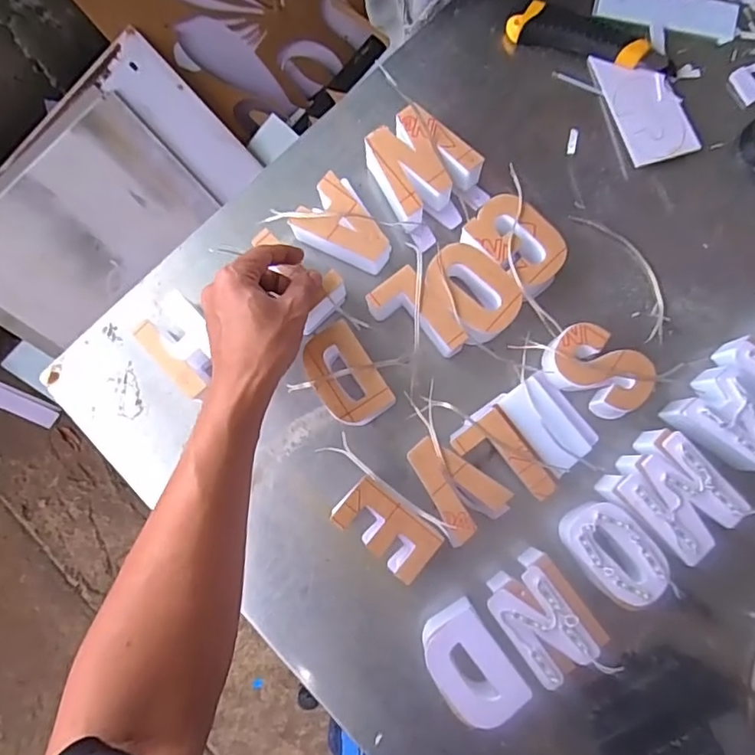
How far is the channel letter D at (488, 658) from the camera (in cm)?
47.2
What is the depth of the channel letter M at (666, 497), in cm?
48.4
